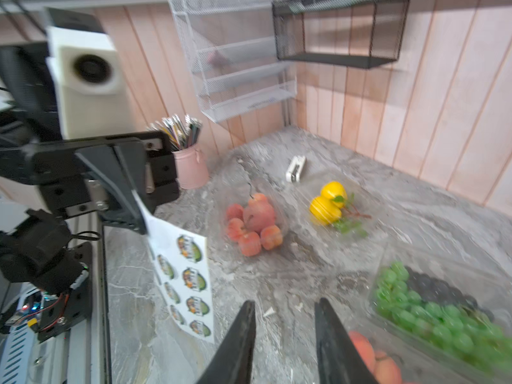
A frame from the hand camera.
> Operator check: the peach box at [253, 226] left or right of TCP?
Left
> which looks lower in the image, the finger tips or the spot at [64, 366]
The spot at [64, 366]
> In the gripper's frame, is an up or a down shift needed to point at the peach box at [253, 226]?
Down
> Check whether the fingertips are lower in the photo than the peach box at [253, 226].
Yes
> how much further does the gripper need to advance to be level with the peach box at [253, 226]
297 millimeters
